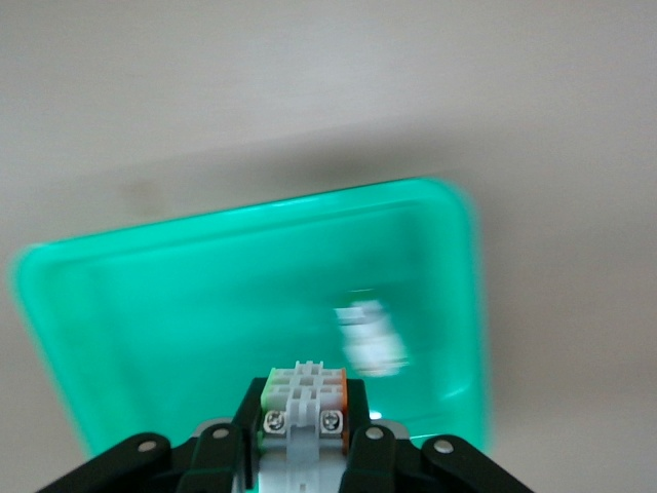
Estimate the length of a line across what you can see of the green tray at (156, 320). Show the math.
Actual size: about 33.7 cm
Opposite edges: (40, 346), (481, 310)
Apparent size = sqrt((481 - 40)^2 + (346 - 310)^2) = 442 px
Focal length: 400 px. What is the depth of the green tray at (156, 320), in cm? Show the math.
Distance = focal length * actual size / apparent size = 400 * 33.7 / 442 = 30.5 cm
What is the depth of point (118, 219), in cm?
30.3
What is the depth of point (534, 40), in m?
0.258
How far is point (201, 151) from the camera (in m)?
0.285
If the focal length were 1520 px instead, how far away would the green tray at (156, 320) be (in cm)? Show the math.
Distance = focal length * actual size / apparent size = 1520 * 33.7 / 442 = 115.9 cm
